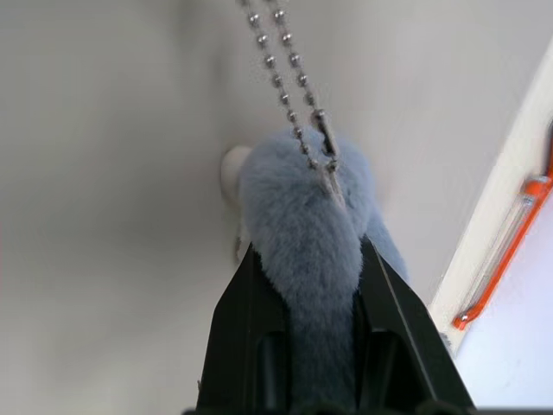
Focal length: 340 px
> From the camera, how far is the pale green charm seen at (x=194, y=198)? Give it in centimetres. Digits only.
Not in frame.
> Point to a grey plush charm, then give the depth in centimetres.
(x=302, y=234), 6.5 cm
